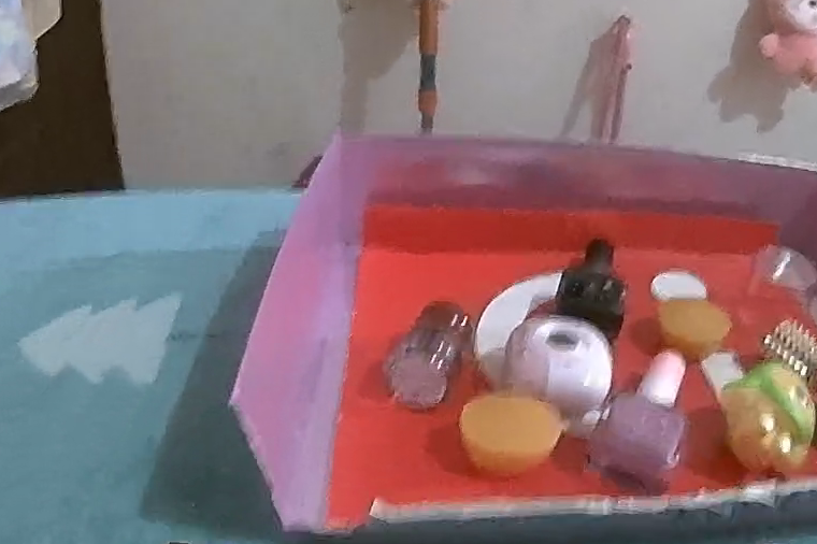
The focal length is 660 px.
> Toward which side of the frame must the purple bottle be moved to get to the orange puck? Say left or right.
left
> Hey, quick question: would the orange puck be too wide for the gripper if the fingers open to 6cm? Answer yes or no.
No.
> Going from the purple bottle at (x=643, y=434) to the white pod at (x=559, y=364), what are the camera-frame left/right, up/down and forward/back distances? Use cm. Positive means right and down and forward.
-2.9, -2.6, 2.4
